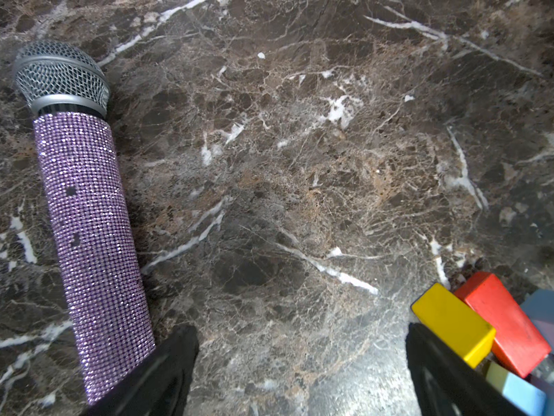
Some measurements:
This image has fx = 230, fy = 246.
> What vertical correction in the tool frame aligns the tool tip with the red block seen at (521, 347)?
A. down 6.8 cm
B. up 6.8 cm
A. down 6.8 cm
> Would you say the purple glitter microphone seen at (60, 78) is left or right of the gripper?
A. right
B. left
B. left
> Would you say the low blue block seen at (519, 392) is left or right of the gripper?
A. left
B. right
B. right
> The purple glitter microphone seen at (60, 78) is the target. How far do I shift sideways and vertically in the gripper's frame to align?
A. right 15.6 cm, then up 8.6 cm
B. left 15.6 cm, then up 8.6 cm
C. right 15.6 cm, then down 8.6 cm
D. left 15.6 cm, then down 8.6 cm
B. left 15.6 cm, then up 8.6 cm
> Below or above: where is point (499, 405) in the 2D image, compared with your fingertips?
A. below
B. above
A. below
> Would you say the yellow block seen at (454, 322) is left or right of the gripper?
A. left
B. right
B. right
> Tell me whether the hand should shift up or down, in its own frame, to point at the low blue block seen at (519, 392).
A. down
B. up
A. down
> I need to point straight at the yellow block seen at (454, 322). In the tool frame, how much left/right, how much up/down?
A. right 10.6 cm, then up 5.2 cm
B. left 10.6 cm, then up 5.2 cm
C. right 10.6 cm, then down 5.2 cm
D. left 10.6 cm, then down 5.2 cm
C. right 10.6 cm, then down 5.2 cm
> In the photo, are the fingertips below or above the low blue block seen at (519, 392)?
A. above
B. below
A. above
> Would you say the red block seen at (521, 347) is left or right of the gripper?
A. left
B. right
B. right
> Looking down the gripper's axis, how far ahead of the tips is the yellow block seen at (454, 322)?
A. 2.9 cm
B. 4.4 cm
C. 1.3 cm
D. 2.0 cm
B. 4.4 cm
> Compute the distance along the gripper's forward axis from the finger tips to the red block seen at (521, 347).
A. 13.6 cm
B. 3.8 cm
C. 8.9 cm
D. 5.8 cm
B. 3.8 cm
